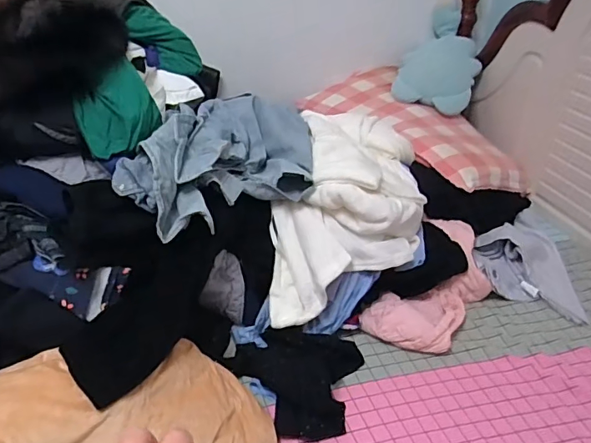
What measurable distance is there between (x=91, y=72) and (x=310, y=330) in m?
0.643

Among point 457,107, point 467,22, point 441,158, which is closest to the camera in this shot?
point 441,158

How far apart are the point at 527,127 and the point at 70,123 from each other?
1299 mm

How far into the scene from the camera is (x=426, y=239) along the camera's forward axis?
1069mm

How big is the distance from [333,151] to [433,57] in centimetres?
82.9

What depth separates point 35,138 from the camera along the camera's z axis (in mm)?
826

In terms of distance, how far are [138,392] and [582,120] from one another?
4.374 feet

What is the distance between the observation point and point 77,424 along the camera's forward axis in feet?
2.177

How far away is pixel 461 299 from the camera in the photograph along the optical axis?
1.099 m

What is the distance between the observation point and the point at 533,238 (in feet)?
4.093

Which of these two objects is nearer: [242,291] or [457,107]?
[242,291]

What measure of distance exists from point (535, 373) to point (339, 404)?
0.405 metres

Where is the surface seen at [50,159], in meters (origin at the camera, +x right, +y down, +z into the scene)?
(-0.451, -0.114, 0.871)

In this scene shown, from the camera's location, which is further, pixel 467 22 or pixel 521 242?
pixel 467 22

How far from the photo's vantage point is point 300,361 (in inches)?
34.02

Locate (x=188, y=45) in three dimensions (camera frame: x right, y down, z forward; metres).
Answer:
(-0.252, -0.414, 1.118)

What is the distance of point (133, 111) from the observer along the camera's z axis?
0.831 meters

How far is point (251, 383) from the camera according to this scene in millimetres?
905

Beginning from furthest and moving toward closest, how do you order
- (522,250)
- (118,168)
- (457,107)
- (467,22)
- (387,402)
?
(467,22)
(457,107)
(522,250)
(387,402)
(118,168)

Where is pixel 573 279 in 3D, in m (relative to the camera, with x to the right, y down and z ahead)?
(0.704, 0.146, 1.195)

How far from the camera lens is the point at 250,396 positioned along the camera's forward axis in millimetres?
819

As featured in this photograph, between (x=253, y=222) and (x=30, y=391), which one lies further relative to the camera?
(x=253, y=222)

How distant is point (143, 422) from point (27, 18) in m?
0.739
